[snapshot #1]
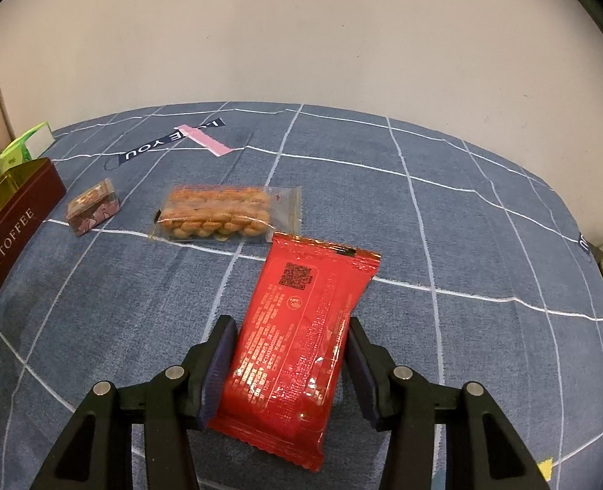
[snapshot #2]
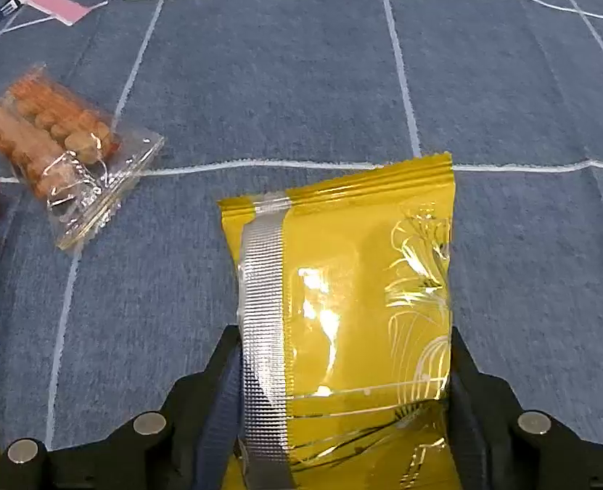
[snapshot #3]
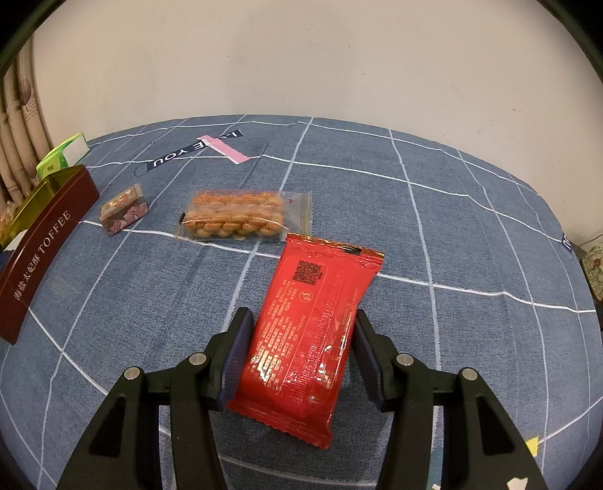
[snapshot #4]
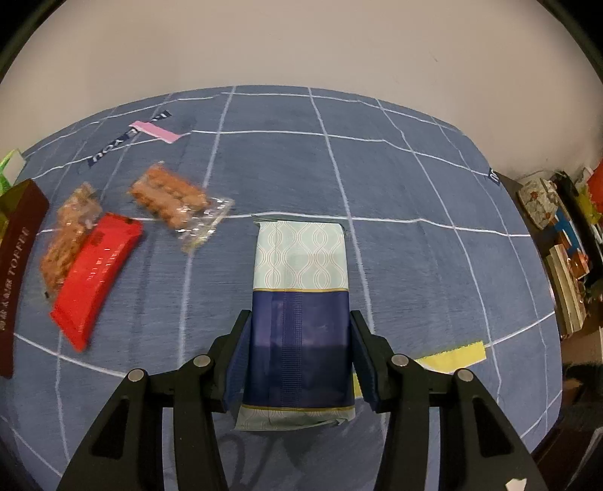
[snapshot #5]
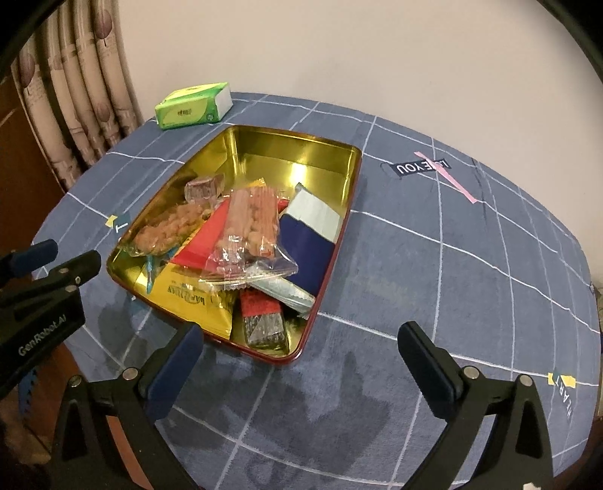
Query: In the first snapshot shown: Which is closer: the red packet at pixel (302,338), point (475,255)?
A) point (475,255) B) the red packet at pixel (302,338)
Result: B
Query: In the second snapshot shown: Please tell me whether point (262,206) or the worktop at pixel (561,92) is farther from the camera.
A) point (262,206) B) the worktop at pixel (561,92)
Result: B
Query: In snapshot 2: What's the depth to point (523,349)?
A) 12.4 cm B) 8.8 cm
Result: A
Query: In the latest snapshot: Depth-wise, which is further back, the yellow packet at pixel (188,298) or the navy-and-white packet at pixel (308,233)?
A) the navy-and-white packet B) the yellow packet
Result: A
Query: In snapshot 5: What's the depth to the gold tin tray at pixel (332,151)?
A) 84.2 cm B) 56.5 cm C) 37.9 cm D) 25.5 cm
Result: D
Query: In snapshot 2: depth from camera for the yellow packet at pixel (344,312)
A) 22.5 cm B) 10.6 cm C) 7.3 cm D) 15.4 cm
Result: B
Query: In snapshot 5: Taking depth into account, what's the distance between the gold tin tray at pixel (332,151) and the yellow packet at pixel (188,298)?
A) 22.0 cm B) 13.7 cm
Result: A
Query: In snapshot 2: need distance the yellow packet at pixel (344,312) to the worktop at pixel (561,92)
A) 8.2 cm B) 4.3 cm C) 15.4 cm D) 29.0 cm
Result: C
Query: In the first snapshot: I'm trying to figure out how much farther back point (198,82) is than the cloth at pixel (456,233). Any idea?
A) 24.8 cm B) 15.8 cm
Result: B
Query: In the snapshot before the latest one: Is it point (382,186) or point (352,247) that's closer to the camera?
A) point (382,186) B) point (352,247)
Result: B
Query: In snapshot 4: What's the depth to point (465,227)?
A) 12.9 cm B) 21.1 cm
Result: B
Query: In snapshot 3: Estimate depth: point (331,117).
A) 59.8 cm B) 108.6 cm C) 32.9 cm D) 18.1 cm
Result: C
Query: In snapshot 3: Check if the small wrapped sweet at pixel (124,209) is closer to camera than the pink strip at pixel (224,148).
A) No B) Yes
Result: B
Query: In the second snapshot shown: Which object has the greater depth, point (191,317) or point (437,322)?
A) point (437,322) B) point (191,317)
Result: B
